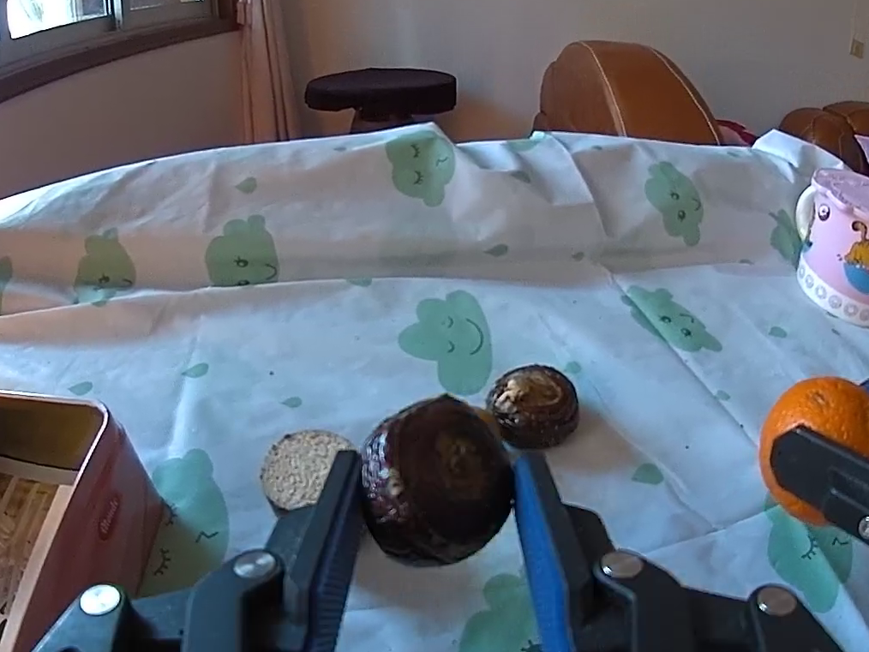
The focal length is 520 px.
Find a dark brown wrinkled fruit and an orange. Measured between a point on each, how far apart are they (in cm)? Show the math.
Dark brown wrinkled fruit: pixel (437, 472), depth: about 10.8 cm
Orange: pixel (832, 406), depth: about 11.5 cm
Offset in the image plane: about 11.0 cm
Depth offset = 11.5 - 10.8 = 0.7 cm
Distance = sqrt(offset in the image plane^2 + depth offset^2) = sqrt(11.0^2 + 0.7^2) = 11.0 cm
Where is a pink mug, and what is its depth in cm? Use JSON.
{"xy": [861, 232], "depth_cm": 24.9}
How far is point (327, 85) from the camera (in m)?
1.85
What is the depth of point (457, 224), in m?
0.30
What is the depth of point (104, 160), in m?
1.27
